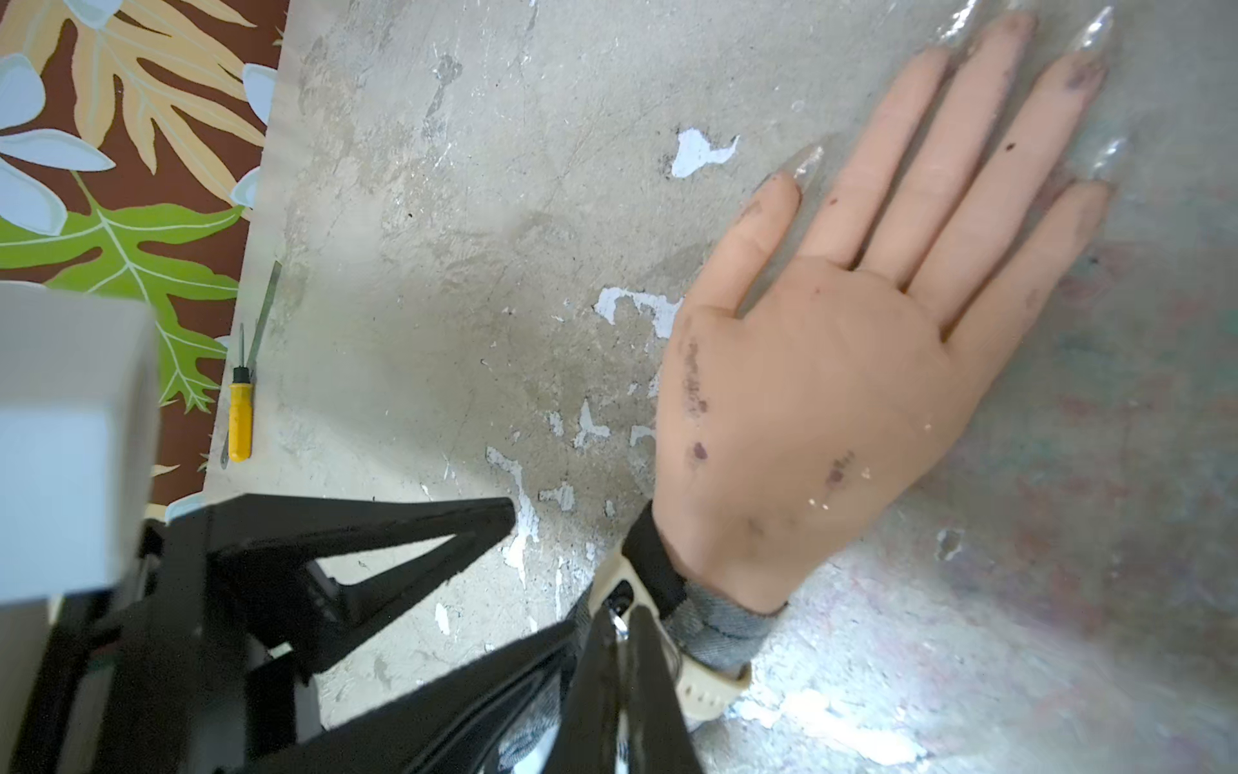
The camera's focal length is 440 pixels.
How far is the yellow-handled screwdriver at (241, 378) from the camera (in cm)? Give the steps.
Physical span ≈ 14.6 cm
Edge pixels: (239, 461), (243, 326)
Span in pixels = sqrt((243 - 239)^2 + (461 - 326)^2) = 135 px
Depth = focal length * physical span / span in pixels = 440 * 14.6 / 135 = 47.6 cm
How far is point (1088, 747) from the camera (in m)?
0.12
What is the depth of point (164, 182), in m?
0.48
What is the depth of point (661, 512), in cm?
14.0
